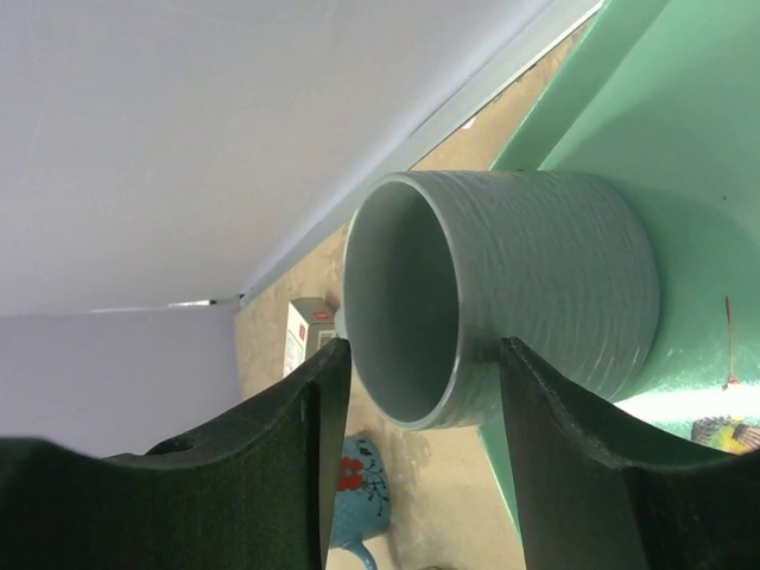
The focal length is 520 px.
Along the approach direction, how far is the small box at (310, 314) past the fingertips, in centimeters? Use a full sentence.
The forward offset of the small box at (310, 314) from the gripper's fingertips along the gripper's pointing direction is 18.3 centimeters.

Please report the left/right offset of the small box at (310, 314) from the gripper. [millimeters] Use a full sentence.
The side offset from the fingertips to the small box at (310, 314) works out to 102 millimeters left.

